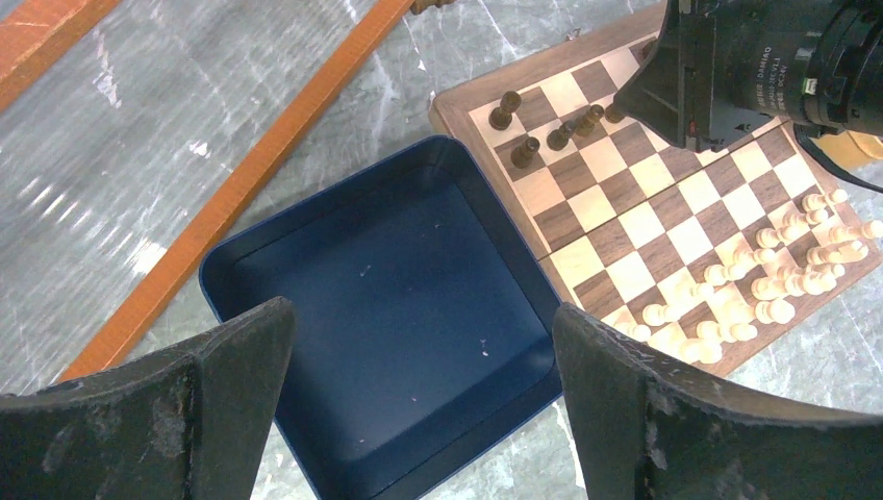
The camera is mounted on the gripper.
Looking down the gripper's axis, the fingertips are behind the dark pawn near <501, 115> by 205 millimeters.
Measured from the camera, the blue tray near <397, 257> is 332 millimeters away.
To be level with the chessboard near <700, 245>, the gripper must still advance 147 millimeters.
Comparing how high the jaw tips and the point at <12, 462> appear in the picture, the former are higher.
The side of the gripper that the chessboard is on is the right.
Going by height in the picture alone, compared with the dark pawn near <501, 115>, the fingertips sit lower.
